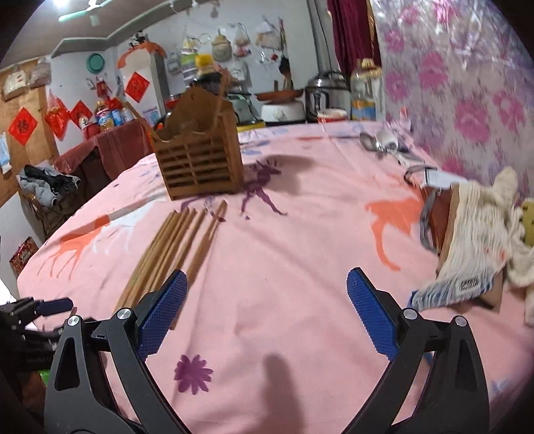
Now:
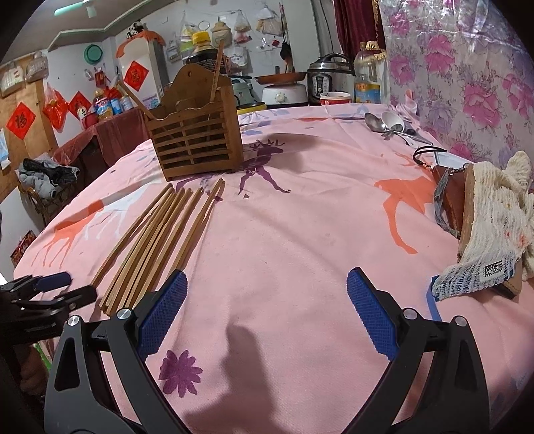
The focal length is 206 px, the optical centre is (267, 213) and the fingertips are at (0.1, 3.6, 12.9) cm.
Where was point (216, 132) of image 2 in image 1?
[219, 155]
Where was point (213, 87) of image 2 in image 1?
[216, 113]
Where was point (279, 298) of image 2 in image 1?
[280, 309]
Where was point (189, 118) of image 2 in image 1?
[193, 141]
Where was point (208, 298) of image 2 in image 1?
[217, 309]
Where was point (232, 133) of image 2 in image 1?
[234, 157]
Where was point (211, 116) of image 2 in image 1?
[214, 140]
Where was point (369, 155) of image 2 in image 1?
[362, 177]
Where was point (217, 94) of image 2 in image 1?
[219, 120]
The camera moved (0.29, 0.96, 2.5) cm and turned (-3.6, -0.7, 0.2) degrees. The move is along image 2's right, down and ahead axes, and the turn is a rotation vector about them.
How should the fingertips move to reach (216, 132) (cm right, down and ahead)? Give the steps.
Match in image 1: (219, 155)
Lens distortion: small
Corrected for the turn = (219, 155) rotated by (3.6, 0.7, -0.2) degrees = (220, 141)
Shift in y = 141 - 132 = 9 px, too small to triangulate
Depth by eye ≈ 28.5 cm
Right of the camera ≈ -7.6 cm
Down from the camera ≈ -12.2 cm
Offset = (right, down, depth) - fingertips = (-7.6, -12.2, 28.5) - (0.1, 3.6, 12.9) = (-7.7, -15.8, 15.6) cm
Would the fingertips close on that exact spot? no
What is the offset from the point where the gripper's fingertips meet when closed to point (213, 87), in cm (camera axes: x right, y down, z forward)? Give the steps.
Match in image 1: (216, 113)
Lens distortion: too large to triangulate
Depth by eye ≈ 24.2 cm
Right of the camera ≈ -7.5 cm
Down from the camera ≈ -17.7 cm
Offset = (right, down, depth) - fingertips = (-7.5, -17.7, 24.2) - (0.1, 3.6, 12.9) = (-7.6, -21.3, 11.3) cm
Would the fingertips close on that exact spot? no
